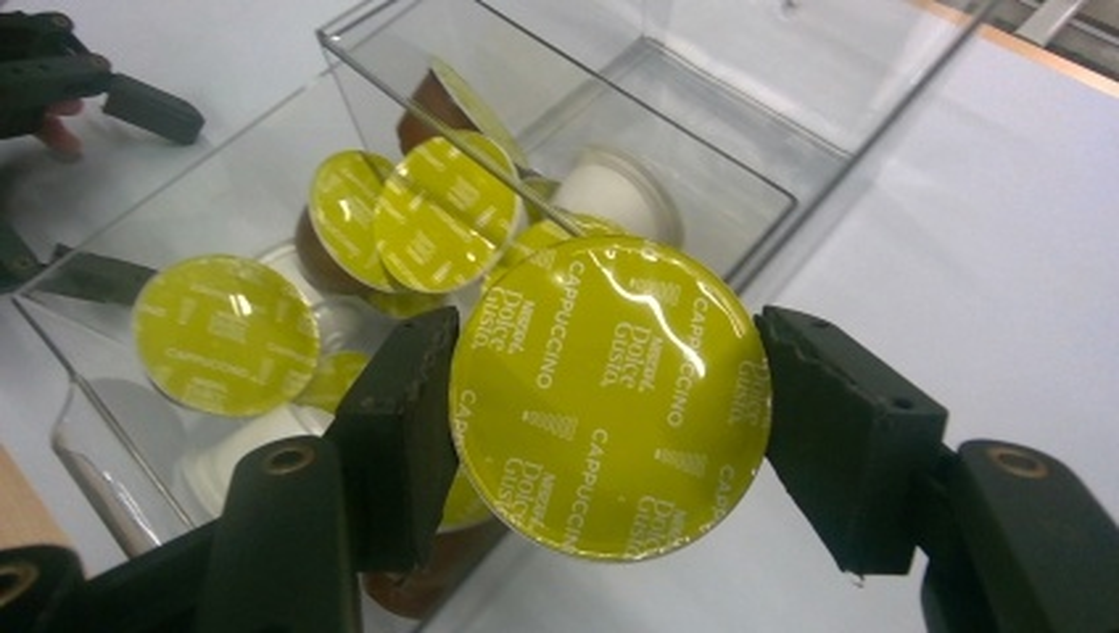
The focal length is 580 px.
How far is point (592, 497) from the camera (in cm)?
8.2
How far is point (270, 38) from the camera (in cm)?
34.6
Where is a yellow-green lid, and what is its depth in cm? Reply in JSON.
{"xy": [610, 370], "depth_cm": 8.6}
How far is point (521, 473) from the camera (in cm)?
8.3
